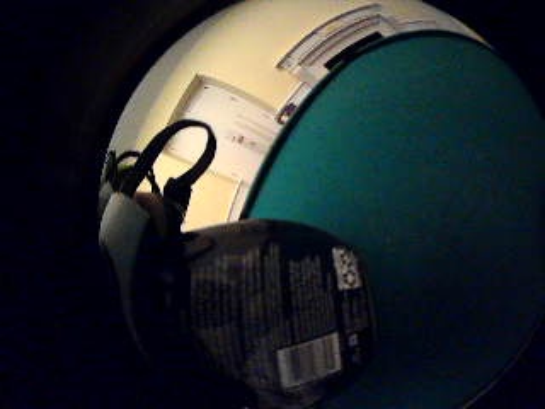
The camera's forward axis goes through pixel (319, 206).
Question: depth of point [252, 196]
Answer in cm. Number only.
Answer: 53.0

